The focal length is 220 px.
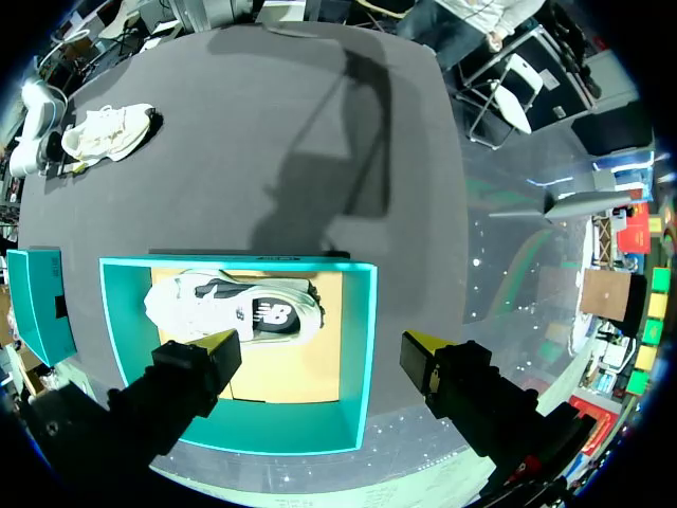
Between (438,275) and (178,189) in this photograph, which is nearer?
(178,189)

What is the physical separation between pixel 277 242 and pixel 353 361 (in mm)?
221

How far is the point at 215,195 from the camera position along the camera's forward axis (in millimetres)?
339

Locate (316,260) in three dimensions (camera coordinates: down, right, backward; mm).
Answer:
(9, -17, -264)

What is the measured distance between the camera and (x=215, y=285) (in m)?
0.281

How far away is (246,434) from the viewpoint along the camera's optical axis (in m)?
0.259

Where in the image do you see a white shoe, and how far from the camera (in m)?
(239,308), 0.258 m

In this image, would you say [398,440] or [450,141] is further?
[398,440]

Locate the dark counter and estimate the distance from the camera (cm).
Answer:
(266, 138), 35.0 cm

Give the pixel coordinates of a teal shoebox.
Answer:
(367, 349)

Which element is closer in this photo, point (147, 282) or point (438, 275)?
point (147, 282)

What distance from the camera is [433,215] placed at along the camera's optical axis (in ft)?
1.346

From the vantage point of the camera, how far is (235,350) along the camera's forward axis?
3.86 inches

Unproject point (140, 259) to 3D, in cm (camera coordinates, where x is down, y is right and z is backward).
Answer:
(0.8, -22.7, -19.4)

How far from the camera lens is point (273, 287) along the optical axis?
0.288 metres

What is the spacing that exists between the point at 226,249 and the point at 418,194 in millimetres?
364

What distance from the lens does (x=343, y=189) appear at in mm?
377

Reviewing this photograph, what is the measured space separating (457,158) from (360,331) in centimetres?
43.0

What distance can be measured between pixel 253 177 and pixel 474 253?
1.519m

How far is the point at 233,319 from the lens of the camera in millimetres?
258
